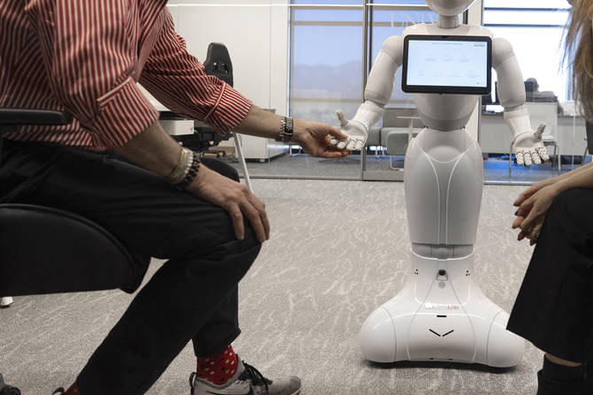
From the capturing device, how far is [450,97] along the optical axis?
2054 mm

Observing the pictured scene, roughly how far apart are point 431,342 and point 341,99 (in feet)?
17.7

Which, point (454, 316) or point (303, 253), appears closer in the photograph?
point (454, 316)

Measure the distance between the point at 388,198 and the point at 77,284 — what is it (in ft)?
15.5

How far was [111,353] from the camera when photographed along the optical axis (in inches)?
48.3

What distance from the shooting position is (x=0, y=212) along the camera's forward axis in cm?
105

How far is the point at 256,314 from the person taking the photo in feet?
8.19

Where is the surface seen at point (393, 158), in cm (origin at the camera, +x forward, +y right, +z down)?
(670, 95, -38)

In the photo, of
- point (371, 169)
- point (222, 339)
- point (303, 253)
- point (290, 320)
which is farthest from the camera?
point (371, 169)

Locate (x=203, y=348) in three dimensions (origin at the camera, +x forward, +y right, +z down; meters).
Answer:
(1.63, -0.21, 0.34)

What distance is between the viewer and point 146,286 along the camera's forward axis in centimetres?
126

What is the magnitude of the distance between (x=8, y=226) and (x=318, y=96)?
6297mm

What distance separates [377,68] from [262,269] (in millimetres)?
1266

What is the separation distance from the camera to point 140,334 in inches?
48.2

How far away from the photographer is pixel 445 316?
1990 mm

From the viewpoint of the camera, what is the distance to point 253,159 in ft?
26.8

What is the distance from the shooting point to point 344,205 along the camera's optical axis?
5225mm

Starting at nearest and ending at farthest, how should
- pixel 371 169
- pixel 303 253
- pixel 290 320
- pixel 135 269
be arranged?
1. pixel 135 269
2. pixel 290 320
3. pixel 303 253
4. pixel 371 169

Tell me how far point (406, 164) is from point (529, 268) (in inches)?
38.4

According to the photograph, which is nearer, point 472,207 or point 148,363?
point 148,363

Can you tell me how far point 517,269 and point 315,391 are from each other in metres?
1.67

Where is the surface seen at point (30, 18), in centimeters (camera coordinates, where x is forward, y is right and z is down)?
(113, -42, -28)

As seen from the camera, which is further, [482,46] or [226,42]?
[226,42]
